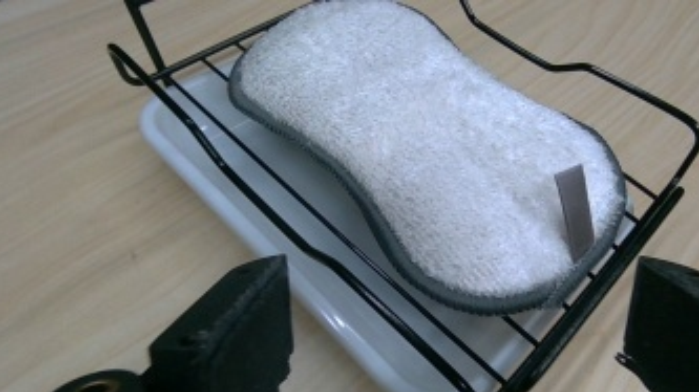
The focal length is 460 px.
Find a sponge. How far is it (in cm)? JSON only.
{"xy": [446, 151], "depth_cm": 16.5}
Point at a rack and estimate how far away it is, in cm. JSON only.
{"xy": [490, 369], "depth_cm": 15.3}
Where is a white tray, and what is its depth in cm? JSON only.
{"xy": [401, 372], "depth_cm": 14.2}
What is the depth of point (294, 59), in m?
0.18
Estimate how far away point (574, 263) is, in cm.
15.3
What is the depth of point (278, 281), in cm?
8.7
